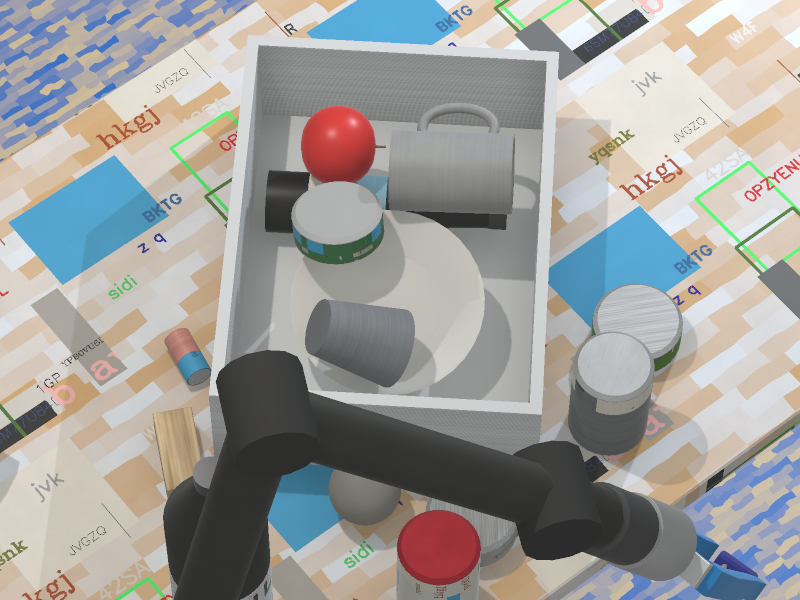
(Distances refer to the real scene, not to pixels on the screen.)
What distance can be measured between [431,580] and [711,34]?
0.734m

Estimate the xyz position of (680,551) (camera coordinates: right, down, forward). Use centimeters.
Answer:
(22.6, 20.3, 263.3)

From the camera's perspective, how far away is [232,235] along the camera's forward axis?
9.938 ft

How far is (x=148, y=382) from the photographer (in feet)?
10.123

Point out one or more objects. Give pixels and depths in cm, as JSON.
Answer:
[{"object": "cup", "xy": [362, 339], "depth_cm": 297.6}, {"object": "can", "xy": [438, 558], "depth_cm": 286.8}]

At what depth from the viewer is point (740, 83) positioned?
3267 millimetres

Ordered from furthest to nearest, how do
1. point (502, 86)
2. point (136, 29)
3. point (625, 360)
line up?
point (136, 29)
point (502, 86)
point (625, 360)

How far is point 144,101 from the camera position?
325.3cm

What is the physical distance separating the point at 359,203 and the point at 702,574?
22.83 inches

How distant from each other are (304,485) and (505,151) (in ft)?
1.188

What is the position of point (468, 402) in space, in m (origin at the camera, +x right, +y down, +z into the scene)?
(0.062, 0.092, 2.938)

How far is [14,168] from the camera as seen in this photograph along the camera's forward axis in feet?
10.534

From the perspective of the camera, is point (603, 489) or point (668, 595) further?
point (668, 595)

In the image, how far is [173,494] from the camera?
275.0 cm

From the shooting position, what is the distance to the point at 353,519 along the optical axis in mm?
2973

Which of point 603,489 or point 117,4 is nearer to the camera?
point 603,489

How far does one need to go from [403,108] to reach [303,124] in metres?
0.102

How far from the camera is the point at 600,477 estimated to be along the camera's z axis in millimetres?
3035
